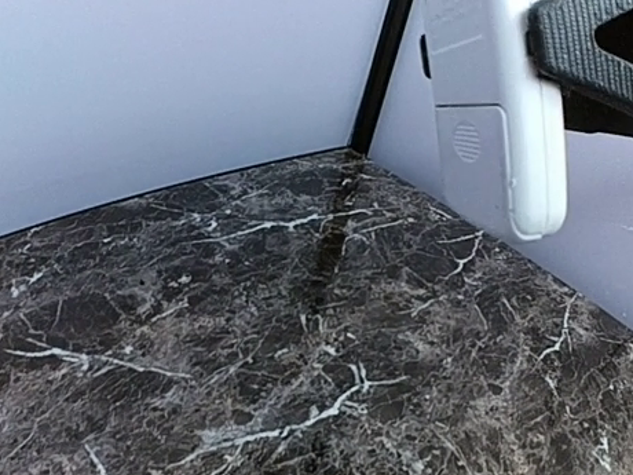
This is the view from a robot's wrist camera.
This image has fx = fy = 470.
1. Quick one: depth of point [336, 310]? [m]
0.479 metres
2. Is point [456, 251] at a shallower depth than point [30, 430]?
no
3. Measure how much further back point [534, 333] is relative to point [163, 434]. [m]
0.193 metres
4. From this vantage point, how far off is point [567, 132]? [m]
0.642 metres
